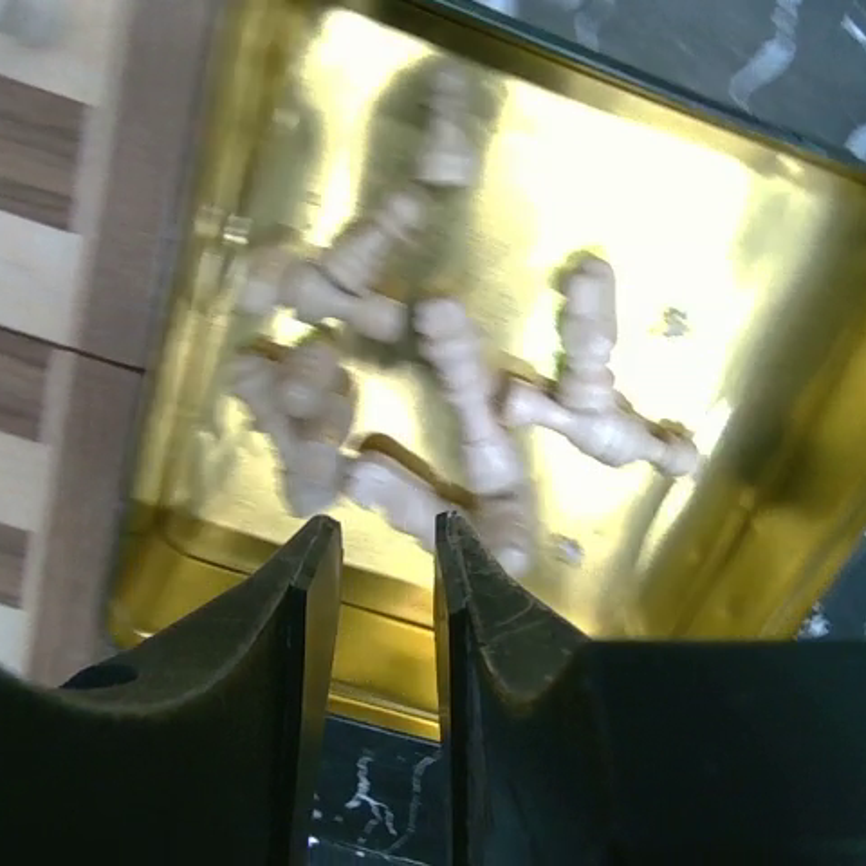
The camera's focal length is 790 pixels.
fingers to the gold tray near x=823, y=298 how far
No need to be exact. about 140 millimetres
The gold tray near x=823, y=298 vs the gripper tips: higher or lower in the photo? higher
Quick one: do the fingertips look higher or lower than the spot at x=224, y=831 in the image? higher
